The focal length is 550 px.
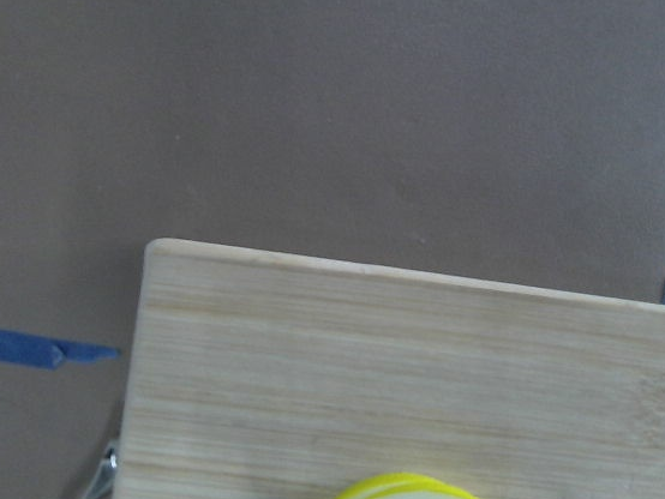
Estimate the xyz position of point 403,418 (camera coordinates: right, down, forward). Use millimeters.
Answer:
(21, 50, 164)

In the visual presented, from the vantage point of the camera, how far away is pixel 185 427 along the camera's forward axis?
163 millimetres

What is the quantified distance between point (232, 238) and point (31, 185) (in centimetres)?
6.5

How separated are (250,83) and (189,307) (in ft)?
0.240

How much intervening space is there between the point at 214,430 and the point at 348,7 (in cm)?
13.7

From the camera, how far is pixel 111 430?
181 mm

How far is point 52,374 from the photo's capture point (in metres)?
0.180

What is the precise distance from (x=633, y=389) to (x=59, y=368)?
0.585ft

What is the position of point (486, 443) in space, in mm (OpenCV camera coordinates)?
(46, 58, 164)

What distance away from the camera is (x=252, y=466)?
0.537 ft

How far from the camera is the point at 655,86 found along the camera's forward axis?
0.178m

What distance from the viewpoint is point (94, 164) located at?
7.02 inches

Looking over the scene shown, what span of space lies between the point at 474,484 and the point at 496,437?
0.015 m

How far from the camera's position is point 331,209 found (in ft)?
0.587

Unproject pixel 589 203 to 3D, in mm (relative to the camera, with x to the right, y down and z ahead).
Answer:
(84, -15, 179)

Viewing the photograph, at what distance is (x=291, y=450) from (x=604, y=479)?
0.094m

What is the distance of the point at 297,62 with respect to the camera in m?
0.177

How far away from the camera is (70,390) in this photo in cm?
18.1
